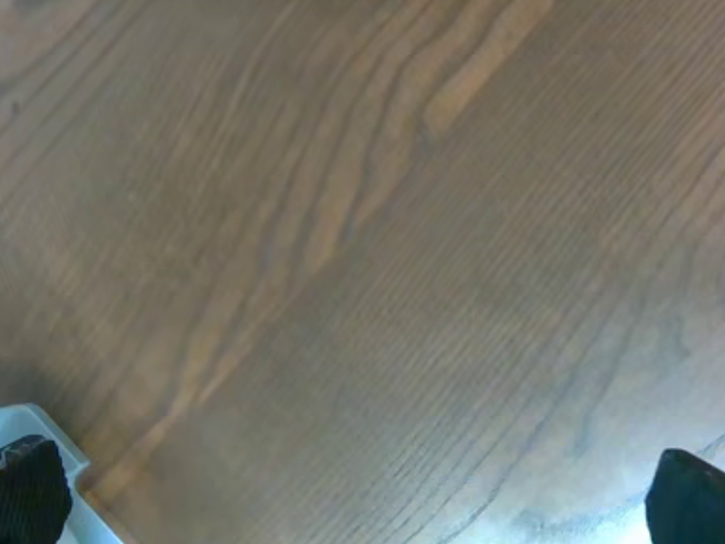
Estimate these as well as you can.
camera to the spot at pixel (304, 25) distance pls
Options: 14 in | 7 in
14 in
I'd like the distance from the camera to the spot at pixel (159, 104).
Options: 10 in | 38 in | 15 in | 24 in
15 in
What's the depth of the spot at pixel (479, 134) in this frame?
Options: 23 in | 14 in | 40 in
14 in
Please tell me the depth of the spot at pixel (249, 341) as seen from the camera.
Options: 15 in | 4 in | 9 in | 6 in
15 in
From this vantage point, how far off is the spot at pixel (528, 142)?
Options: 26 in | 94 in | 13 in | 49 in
13 in
